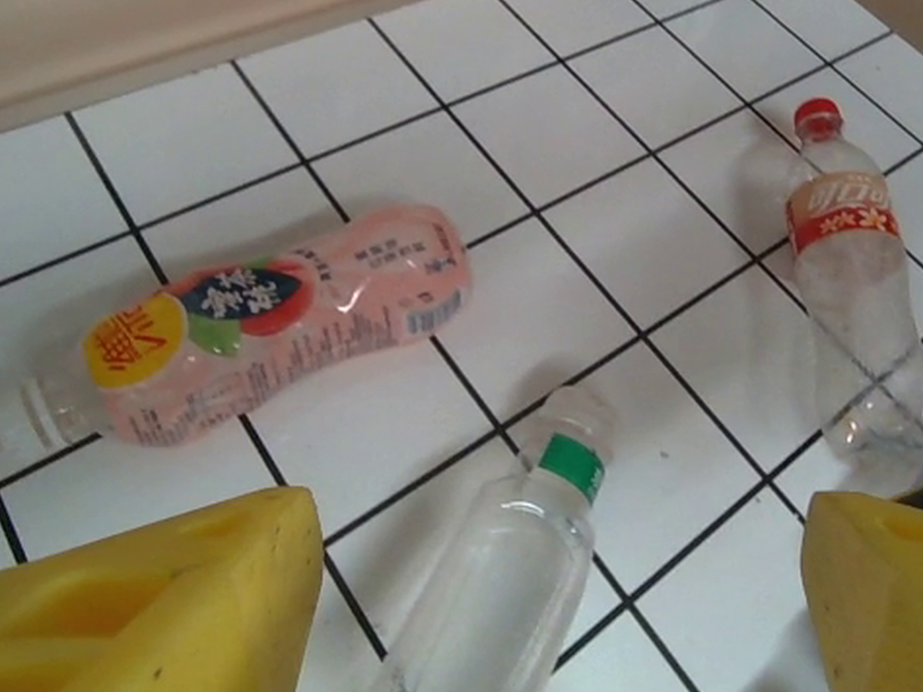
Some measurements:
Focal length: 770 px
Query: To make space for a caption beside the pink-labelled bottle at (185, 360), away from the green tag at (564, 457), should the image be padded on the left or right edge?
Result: Left
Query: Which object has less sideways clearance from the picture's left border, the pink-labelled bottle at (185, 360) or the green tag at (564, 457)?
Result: The pink-labelled bottle
